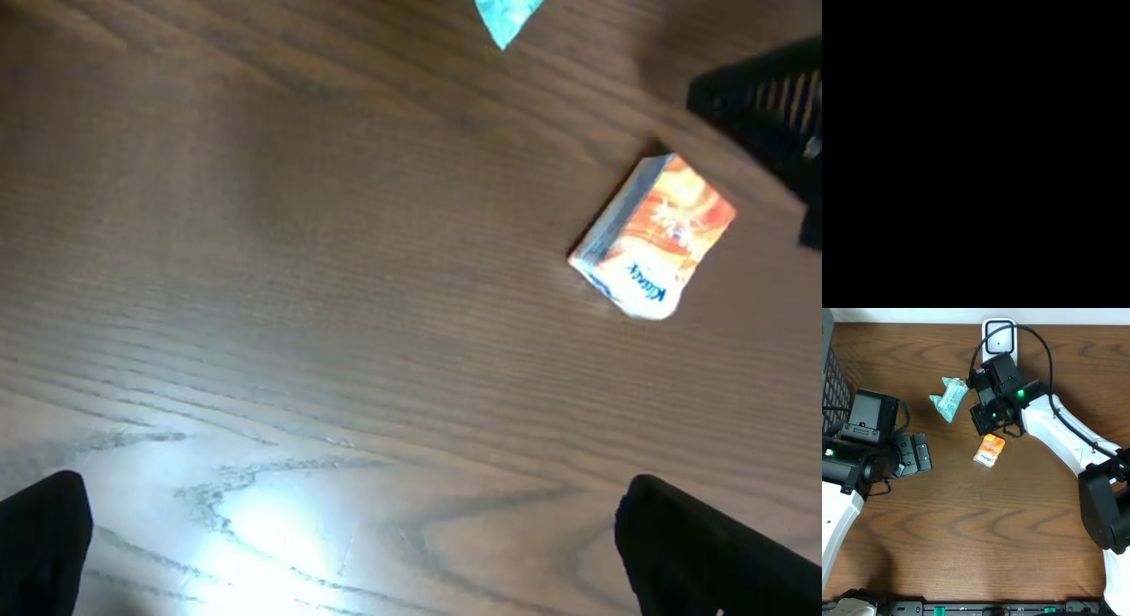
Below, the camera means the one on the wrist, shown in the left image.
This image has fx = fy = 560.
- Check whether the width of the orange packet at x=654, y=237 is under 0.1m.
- Yep.
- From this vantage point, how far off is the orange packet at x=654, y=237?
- 28cm, roughly.
